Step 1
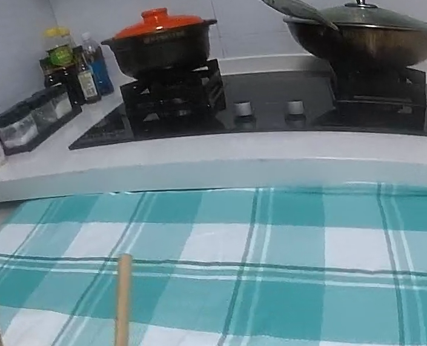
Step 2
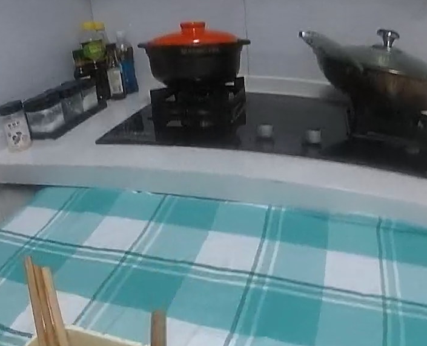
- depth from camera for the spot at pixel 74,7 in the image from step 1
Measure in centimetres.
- 101.8 cm
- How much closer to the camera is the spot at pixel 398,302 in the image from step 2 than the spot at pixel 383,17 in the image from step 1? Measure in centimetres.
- 19.0 cm
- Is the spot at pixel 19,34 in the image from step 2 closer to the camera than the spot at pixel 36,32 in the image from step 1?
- yes
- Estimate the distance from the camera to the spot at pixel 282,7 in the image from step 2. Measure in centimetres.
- 97.4 cm
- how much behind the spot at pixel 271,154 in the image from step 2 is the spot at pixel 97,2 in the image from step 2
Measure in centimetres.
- 43.4 cm
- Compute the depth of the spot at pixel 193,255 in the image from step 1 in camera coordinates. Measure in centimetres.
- 43.2 cm
